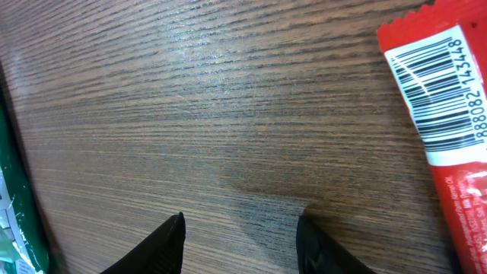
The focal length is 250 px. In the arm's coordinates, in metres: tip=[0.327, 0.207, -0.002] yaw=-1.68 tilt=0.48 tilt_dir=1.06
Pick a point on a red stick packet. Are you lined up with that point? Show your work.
Red stick packet: pixel (434, 42)
Going straight down, the gripper lands at: (253, 212)
Offset right in the image: about 0.051 m
Offset up in the image: about 0.065 m
Image right, in the arm's axes = (cos(yaw), sin(yaw)) = (cos(-1.68), sin(-1.68)) = (-0.109, -0.994)
Image up, in the arm's axes = (-sin(yaw), cos(yaw)) = (0.994, -0.109)
Move = offset right * image right + offset up * image up = 0.051 * (-0.109, -0.994) + 0.065 * (0.994, -0.109) = (0.059, -0.058) m
Goal = tip + move = (0.327, 0.207) + (0.059, -0.058) = (0.386, 0.149) m
Distance to move = sqrt(0.059^2 + (-0.058)^2) = 0.083 m
Lined up (within 0.02 m)? 0.083 >= 0.02, so no
